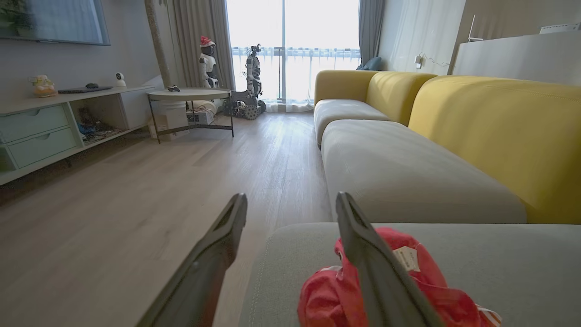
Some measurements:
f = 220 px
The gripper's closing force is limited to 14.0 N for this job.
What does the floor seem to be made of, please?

The floor seems to be made of wood or wood-look planks.

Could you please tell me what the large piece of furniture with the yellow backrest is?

A sofa

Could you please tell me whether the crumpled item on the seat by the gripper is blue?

No, it is red.

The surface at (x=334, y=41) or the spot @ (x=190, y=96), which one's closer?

spot @ (x=190, y=96)

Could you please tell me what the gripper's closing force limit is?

14.0 N

